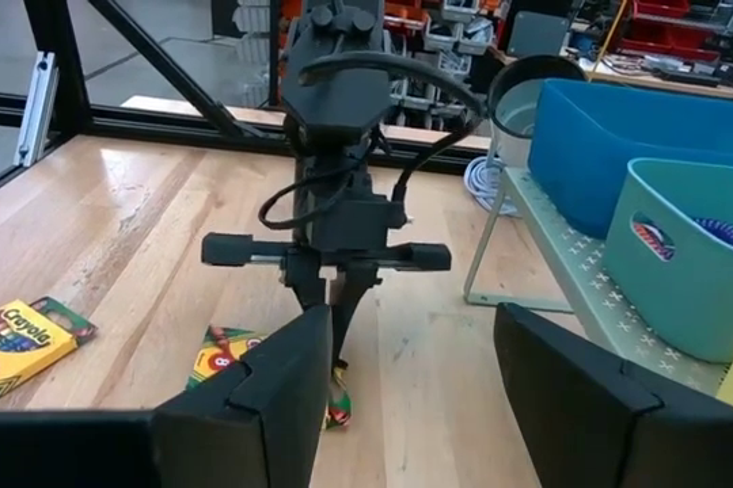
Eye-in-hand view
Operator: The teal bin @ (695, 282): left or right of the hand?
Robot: right
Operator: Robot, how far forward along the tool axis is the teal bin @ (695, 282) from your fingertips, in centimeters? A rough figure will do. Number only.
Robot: 7
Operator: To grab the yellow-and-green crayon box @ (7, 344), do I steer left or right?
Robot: left
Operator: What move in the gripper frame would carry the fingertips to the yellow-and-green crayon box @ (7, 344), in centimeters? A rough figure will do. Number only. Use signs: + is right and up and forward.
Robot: -27, -12, 17
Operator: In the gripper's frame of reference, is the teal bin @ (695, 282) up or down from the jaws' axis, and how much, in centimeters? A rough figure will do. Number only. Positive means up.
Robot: -2
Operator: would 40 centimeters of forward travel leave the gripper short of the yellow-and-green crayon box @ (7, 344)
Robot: No.
